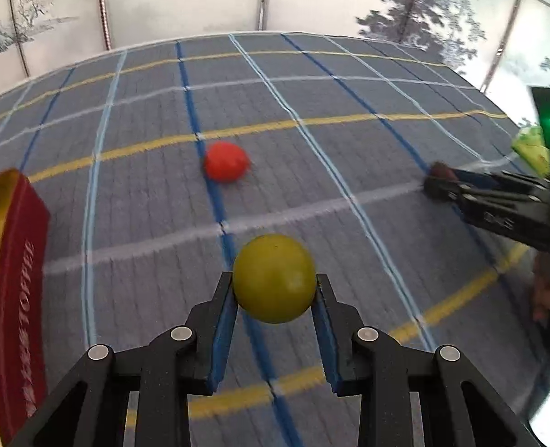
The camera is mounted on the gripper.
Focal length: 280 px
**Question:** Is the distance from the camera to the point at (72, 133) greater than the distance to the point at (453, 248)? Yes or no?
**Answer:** yes

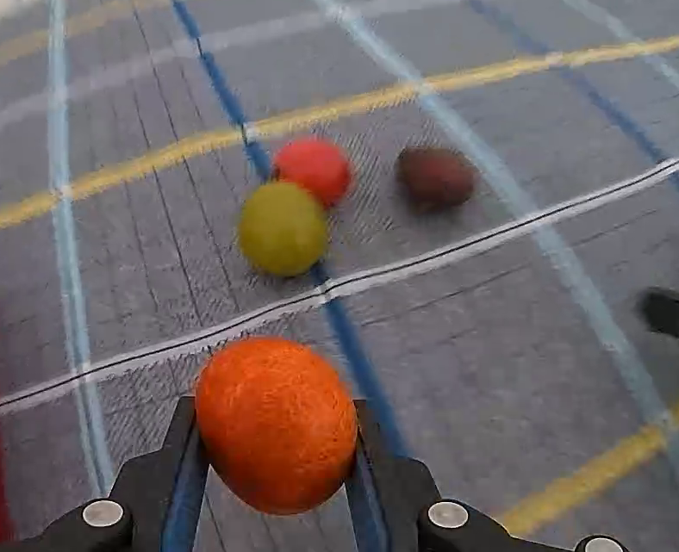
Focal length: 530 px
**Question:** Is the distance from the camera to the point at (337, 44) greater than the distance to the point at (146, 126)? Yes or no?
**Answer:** yes

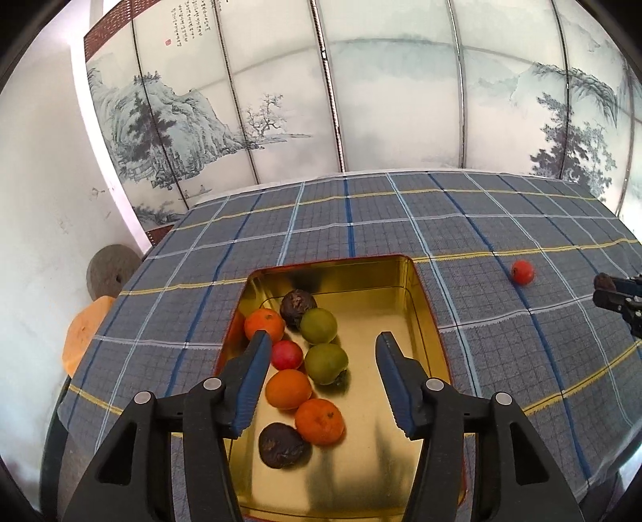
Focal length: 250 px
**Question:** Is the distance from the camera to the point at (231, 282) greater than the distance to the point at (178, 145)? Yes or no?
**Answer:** no

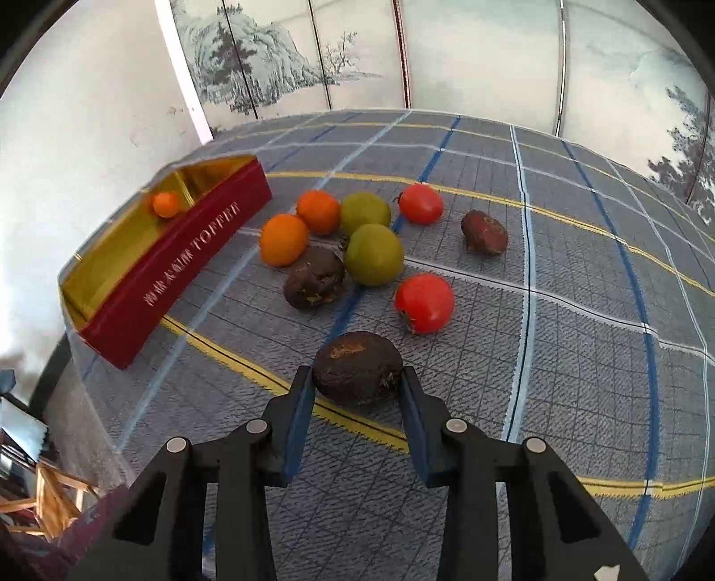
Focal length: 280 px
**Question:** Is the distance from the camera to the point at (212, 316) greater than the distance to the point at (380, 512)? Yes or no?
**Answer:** yes

